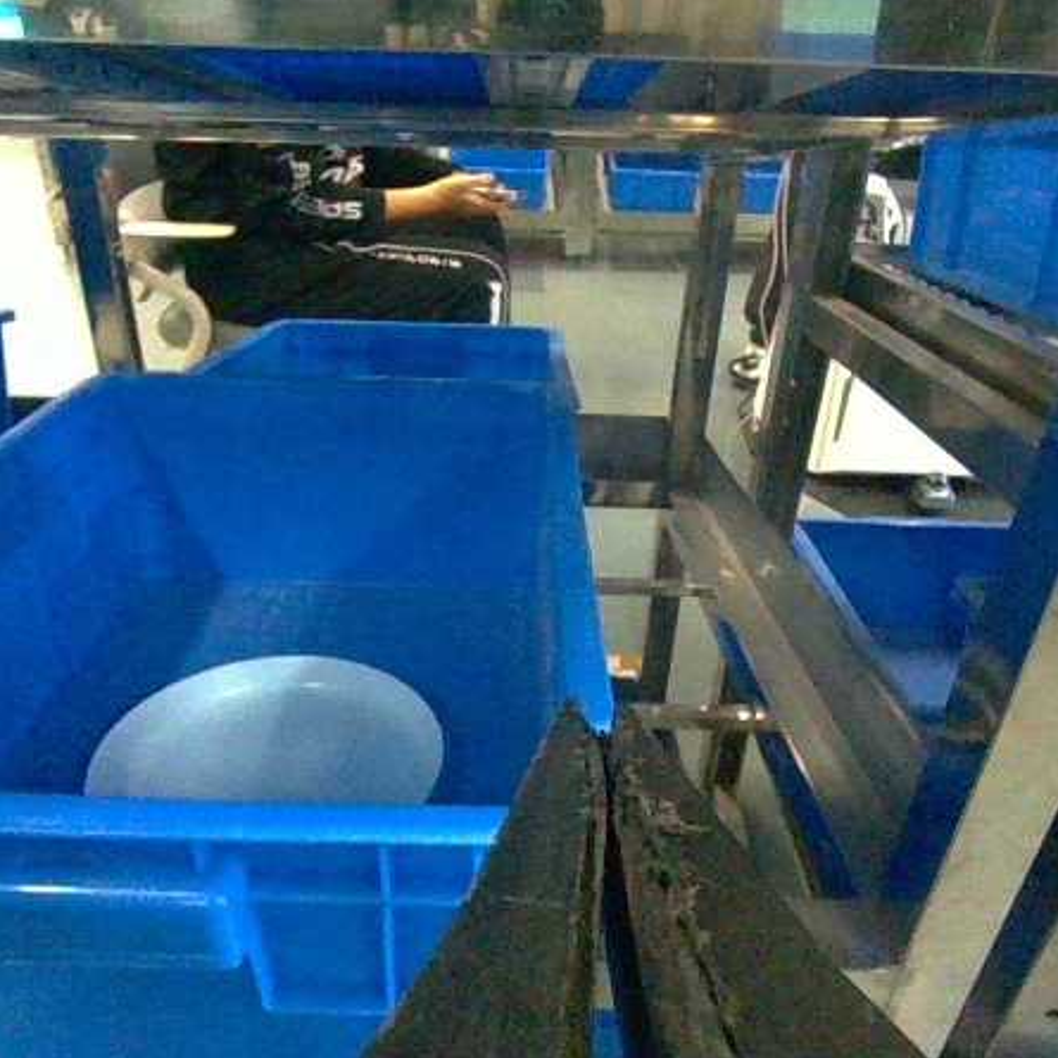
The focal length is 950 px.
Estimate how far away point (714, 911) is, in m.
0.070
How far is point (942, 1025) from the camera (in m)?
0.463
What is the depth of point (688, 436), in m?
1.083
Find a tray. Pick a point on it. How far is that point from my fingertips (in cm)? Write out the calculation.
Where the fingertips would meet: pixel (590, 732), depth ≈ 10.1 cm
Tray: pixel (265, 731), depth ≈ 56.5 cm
Ahead = object depth − fingertip depth = 56.5 − 10.1 = 46.4 cm
Right of the fingertips ≈ -15.2 cm
Down from the fingertips ≈ 10.4 cm
Straight-line distance = √(ahead² + right² + down²) = √(46.4² + (-15.2)² + 10.4²) = 49.9 cm
